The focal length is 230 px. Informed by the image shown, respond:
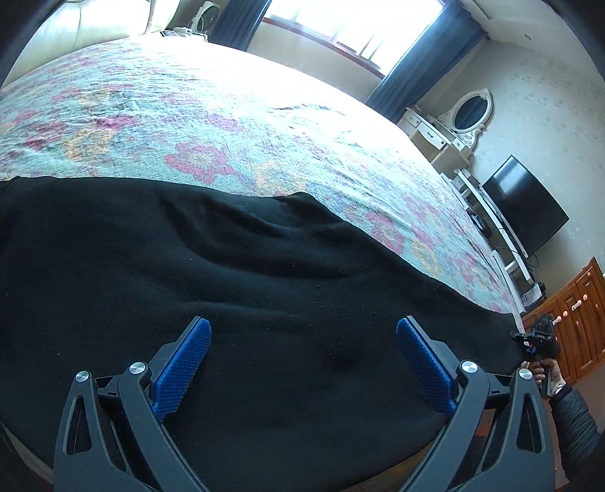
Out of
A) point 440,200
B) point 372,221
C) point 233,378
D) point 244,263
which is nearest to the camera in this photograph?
point 233,378

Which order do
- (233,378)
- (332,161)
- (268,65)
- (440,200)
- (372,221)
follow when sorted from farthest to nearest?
(268,65)
(440,200)
(332,161)
(372,221)
(233,378)

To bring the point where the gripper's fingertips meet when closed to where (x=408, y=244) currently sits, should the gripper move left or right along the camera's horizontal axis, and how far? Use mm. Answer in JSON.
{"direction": "right", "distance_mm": 162}

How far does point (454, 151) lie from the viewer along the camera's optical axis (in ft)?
6.200

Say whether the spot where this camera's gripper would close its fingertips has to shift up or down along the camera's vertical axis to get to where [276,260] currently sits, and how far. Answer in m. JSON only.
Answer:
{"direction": "up", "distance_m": 0.029}

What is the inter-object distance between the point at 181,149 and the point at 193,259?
0.160m

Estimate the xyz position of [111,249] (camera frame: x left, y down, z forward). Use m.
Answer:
(0.115, -0.002, 0.104)

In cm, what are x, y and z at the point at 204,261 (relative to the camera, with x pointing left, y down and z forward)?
(6.0, 0.5, 13.3)

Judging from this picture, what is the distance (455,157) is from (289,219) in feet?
8.488

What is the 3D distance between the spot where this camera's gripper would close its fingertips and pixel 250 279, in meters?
0.040

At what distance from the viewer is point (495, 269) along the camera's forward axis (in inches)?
24.32

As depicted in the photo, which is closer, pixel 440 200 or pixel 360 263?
pixel 360 263

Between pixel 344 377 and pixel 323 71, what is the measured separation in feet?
10.820

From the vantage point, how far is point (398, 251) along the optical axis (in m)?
0.300

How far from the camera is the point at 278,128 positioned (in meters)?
0.362

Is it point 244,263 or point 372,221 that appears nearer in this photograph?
point 244,263

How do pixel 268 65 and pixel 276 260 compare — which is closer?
pixel 276 260

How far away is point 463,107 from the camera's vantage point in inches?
81.41

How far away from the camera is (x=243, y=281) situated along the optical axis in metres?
0.140

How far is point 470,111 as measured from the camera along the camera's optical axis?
6.416 ft

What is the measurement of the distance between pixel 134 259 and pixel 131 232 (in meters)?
0.017

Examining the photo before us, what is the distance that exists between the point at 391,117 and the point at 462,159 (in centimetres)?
123.3

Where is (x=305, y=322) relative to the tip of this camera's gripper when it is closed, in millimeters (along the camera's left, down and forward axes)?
(-2, 10, 13)

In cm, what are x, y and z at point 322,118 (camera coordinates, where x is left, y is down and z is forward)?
(-5.3, -36.2, 54.9)

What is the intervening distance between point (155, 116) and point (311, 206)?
0.260 meters

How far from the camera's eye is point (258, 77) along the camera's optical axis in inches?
23.01

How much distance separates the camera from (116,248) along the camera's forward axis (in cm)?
10.6
